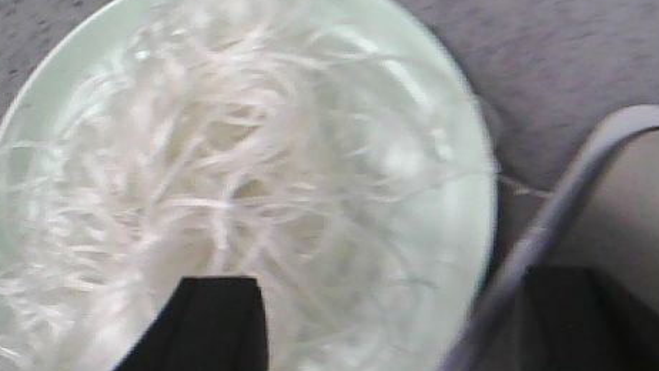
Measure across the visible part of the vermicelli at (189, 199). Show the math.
Real size ≈ 14.9 cm
Opposite edges: (40, 138), (417, 294)
Size in the image = √((417 - 40)² + (294 - 138)²) = 408 px
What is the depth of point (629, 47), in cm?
28.1
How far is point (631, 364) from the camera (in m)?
0.087
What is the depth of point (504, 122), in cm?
27.3
